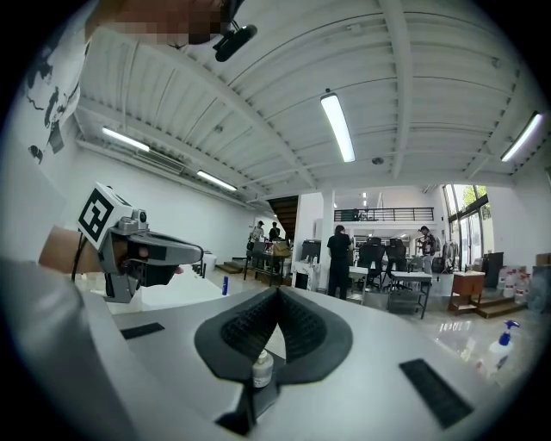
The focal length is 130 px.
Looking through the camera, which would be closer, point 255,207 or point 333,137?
point 333,137

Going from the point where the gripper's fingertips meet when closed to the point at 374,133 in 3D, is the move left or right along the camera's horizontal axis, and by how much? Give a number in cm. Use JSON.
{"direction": "right", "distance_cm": 161.7}

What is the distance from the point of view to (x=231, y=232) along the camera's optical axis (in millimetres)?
5336

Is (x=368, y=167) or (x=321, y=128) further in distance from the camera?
(x=368, y=167)

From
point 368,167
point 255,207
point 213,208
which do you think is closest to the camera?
point 368,167

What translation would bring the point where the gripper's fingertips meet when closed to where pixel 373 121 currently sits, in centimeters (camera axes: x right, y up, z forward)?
(145.5, 156.5, 133.8)

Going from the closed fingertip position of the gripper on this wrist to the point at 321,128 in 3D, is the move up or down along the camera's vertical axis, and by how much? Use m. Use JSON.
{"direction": "up", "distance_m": 1.587}

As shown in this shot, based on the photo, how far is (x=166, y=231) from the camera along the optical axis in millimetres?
3490

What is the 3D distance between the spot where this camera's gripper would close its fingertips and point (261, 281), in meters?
4.184

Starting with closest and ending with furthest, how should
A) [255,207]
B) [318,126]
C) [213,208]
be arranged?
[318,126]
[213,208]
[255,207]

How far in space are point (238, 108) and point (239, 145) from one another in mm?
1069

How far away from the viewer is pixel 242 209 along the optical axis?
18.970 feet

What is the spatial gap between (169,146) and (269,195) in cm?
322.3

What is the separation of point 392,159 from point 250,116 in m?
2.843

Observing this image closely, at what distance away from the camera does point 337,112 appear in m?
1.193

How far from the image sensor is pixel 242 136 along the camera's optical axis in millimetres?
2242

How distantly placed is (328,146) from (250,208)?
173.34 inches

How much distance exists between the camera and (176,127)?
1.903 m

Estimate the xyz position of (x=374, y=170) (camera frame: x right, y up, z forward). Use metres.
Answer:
(2.307, 1.190, 2.599)

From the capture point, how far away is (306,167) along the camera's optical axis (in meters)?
2.744

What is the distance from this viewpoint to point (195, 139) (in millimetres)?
2291

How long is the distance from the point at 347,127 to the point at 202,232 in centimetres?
509.2

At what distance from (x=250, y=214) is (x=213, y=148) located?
3.722 metres

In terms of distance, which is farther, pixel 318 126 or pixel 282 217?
pixel 282 217

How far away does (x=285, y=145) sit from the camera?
2344mm

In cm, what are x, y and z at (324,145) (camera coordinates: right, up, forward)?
(88.1, 144.2, 224.6)

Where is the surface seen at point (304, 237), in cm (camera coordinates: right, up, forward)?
(80.4, -51.8, 399.3)
